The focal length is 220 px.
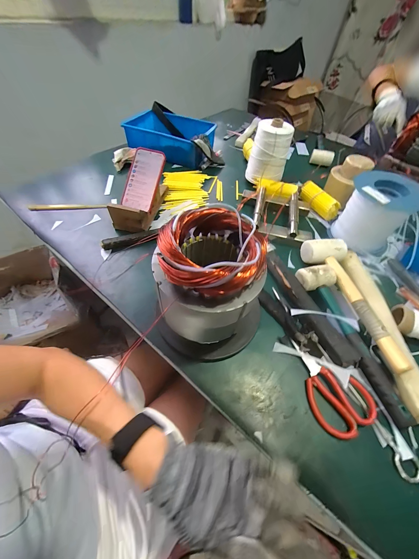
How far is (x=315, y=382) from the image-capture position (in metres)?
0.346

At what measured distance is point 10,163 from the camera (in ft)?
3.941

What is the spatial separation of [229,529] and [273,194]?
0.673 meters

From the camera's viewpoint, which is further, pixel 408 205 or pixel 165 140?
pixel 165 140

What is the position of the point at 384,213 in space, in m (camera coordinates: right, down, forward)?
(0.406, -0.153, 0.501)

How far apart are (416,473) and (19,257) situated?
4.044 ft

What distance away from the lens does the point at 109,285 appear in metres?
0.439

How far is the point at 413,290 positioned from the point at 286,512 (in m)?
0.486

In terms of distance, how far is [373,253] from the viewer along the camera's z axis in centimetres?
55.6

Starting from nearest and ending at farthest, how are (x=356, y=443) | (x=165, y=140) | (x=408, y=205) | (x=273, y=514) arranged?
(x=273, y=514)
(x=356, y=443)
(x=408, y=205)
(x=165, y=140)

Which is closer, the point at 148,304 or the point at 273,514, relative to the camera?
the point at 273,514

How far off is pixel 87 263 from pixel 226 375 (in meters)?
0.366

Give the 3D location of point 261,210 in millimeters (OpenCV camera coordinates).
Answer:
(140, -188, 589)

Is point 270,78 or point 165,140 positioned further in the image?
point 270,78

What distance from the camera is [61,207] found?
0.561 m

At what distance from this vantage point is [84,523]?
1.020 feet

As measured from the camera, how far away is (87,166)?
70.0cm

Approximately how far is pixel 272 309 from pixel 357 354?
0.150 meters

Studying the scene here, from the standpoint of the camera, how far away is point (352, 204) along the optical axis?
21.10 inches

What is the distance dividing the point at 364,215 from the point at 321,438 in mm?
496

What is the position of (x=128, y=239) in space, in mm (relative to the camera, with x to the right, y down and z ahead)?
(-188, -93, 499)

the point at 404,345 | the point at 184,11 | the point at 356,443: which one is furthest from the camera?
the point at 184,11

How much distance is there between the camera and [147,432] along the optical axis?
10.17 inches
